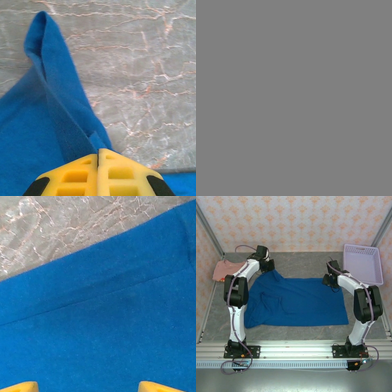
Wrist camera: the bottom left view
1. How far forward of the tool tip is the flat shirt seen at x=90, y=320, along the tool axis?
57 millimetres
